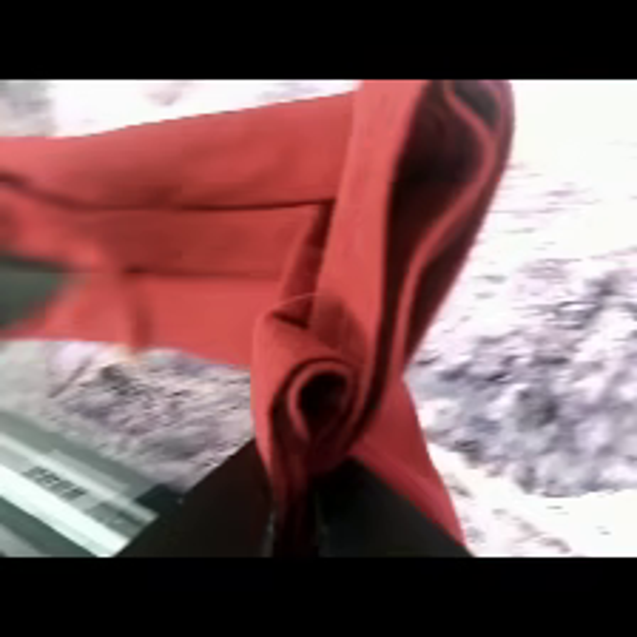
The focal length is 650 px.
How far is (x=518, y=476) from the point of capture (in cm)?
33.5

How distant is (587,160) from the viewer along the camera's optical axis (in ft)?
0.893

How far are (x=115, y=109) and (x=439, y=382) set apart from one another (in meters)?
0.287

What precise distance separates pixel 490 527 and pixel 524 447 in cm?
5.5

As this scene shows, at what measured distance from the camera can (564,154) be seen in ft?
0.910

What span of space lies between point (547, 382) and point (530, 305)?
3.8 cm

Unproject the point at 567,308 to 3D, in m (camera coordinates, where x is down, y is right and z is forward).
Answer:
(-0.021, 0.130, 0.294)

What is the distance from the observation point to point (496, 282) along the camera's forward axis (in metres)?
0.312

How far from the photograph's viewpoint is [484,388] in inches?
13.07

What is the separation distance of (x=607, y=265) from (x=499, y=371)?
0.235 feet

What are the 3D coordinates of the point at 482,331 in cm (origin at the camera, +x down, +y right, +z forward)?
(-1.2, 10.1, 32.4)

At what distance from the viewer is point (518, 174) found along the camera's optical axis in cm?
29.1

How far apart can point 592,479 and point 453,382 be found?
0.259ft

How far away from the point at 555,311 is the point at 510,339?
0.085 feet

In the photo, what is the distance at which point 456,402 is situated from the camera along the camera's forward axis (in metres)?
0.345

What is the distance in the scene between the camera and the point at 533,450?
12.82 inches

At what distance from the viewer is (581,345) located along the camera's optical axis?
0.969 feet

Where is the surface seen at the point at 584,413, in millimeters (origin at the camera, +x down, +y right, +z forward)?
(27, 142, 304)
